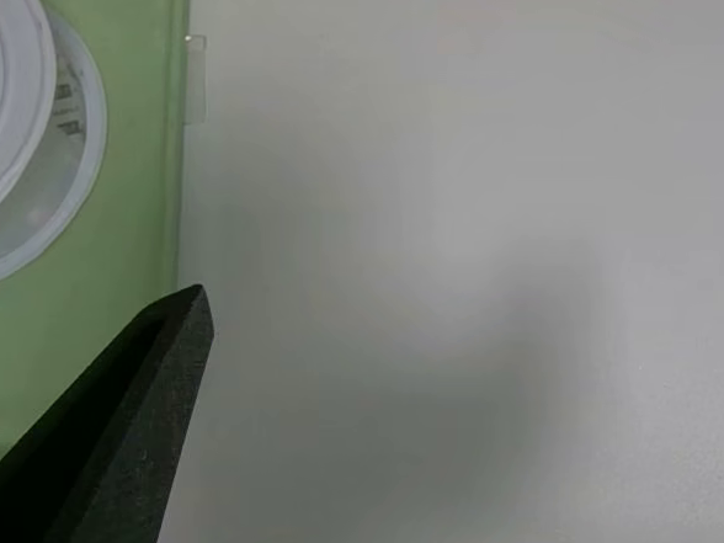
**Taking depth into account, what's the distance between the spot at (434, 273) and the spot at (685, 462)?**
0.094 meters

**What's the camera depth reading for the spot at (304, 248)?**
0.253 meters

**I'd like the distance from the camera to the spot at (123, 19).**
0.279 meters

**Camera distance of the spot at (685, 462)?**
0.222 meters

